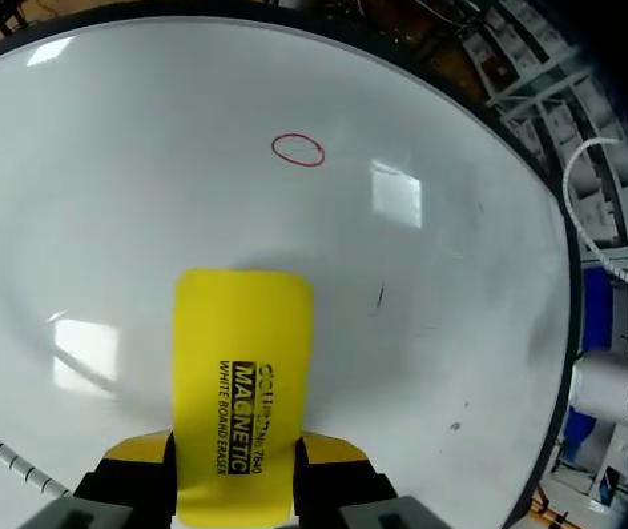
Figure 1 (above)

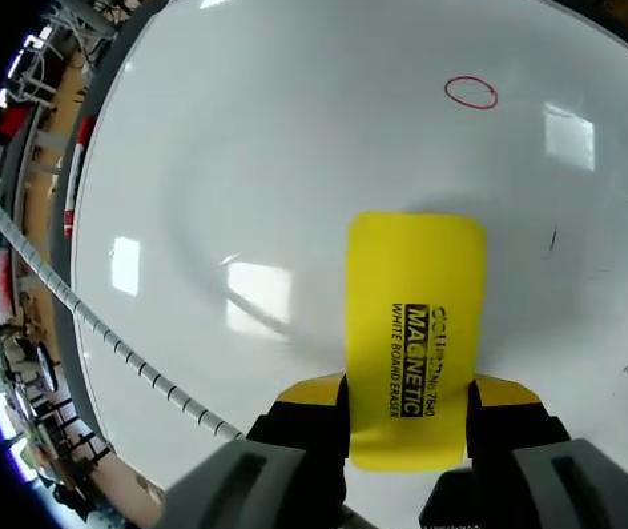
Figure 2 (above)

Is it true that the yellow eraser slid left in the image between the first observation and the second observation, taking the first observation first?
no
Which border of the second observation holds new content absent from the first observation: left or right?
left
